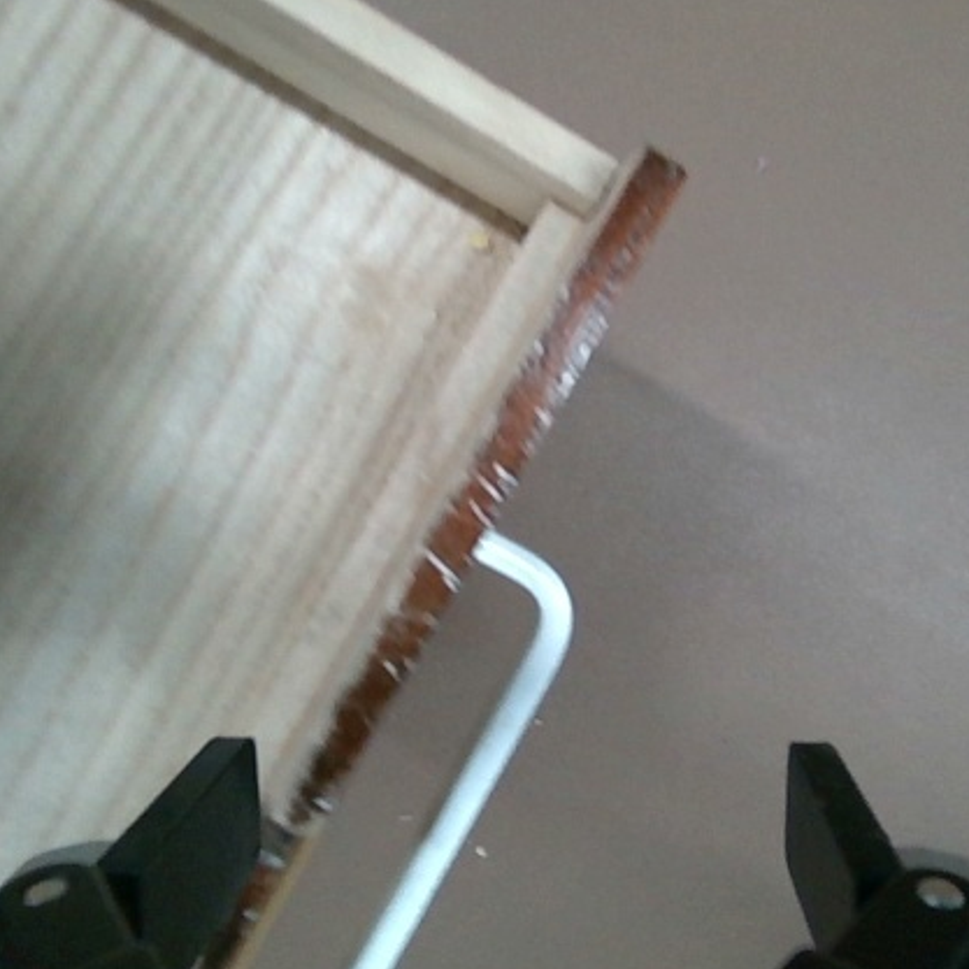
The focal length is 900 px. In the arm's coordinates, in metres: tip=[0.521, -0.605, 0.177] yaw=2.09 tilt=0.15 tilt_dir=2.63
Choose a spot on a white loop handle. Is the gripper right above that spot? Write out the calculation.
White loop handle: pixel (517, 712)
Going straight down, the gripper lands at: (493, 605)
Gap right in the picture ~ 0.008 m
Gap up in the picture ~ -0.042 m
Picture right, in the arm's axes = (cos(yaw), sin(yaw)) = (cos(2.09), sin(2.09)) = (-0.496, 0.868)
Picture up, in the arm's axes = (-sin(yaw), cos(yaw)) = (-0.868, -0.496)
Move = gap right * picture right + gap up * picture up = 0.008 * (-0.496, 0.868) + (-0.042) * (-0.868, -0.496) = (0.032, 0.028) m
Goal = tip + move = (0.521, -0.605) + (0.032, 0.028) = (0.553, -0.577) m
Distance to move = sqrt(0.032**2 + 0.028**2) = 0.043 m
Lined up (within 0.02 m)? 0.043 >= 0.02, so no
